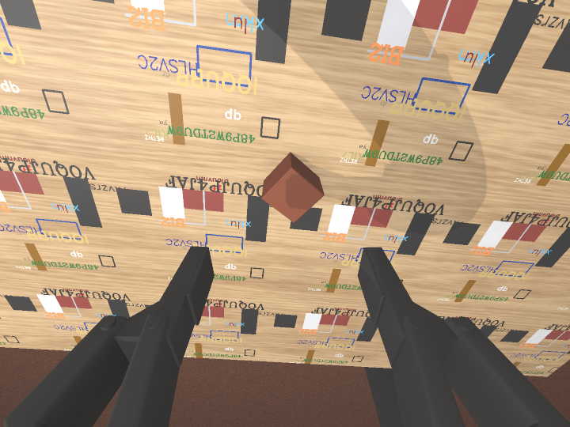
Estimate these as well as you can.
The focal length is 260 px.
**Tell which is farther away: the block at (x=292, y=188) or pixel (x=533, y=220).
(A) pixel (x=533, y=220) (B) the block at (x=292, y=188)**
A

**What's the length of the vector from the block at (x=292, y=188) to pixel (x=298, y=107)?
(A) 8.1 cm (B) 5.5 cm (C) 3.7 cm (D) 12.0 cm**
A

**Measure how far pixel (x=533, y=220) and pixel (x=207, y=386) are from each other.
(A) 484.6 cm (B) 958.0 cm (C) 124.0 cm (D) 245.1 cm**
D

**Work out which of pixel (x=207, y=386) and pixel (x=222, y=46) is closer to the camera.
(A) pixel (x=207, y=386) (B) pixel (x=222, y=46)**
B

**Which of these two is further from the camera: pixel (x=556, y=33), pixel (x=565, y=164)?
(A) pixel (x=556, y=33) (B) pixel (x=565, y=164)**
B

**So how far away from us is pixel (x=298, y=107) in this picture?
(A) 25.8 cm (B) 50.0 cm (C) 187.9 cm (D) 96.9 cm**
A

